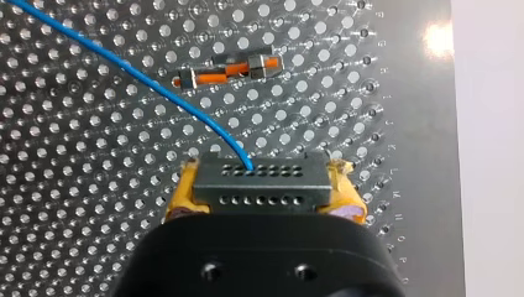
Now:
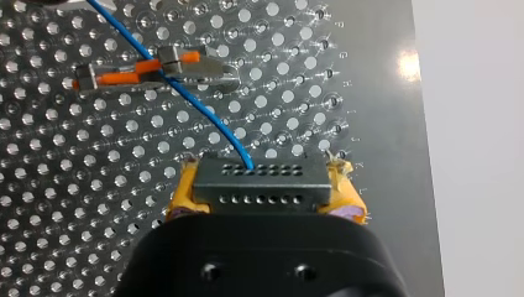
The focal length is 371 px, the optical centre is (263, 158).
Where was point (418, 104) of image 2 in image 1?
[450, 91]
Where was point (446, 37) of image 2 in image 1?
[481, 28]
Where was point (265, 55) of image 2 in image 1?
[307, 42]
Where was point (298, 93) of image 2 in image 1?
[337, 79]
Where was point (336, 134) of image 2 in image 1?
[371, 117]
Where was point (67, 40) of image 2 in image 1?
[128, 26]
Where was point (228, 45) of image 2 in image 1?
[273, 32]
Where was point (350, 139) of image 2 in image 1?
[384, 122]
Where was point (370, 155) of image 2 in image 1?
[402, 138]
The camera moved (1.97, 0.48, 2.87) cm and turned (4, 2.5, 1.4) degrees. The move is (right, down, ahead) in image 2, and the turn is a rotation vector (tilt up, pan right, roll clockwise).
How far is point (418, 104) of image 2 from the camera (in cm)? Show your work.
In image 1: (450, 91)
Lens distortion: small
Corrected for the turn = (450, 91) rotated by (-4, -2.5, -1.4) degrees = (427, 114)
Disparity in y = 114 - 104 = 10 px
Pixels from centre = 114 - 158 = -44 px
Depth = (focal length * move down - pixels from centre * move ahead) / disparity = (371 * 0.48 - (-44) * 2.87) / 10 = (178.08 - (-126.28)) / 10 = 304.36 / 10 = 30.4 cm
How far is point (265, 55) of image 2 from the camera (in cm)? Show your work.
In image 1: (307, 42)
Lens distortion: small
Corrected for the turn = (307, 42) rotated by (-4, -2.5, -1.4) degrees = (288, 69)
Disparity in x = 288 - 265 = 23 px
Pixels from centre = 288 - 263 = 25 px
Depth = (focal length * move right - pixels from centre * move ahead) / disparity = (371 * 1.97 - 25 * 2.87) / 23 = (730.87 - 71.75) / 23 = 659.12 / 23 = 28.7 cm
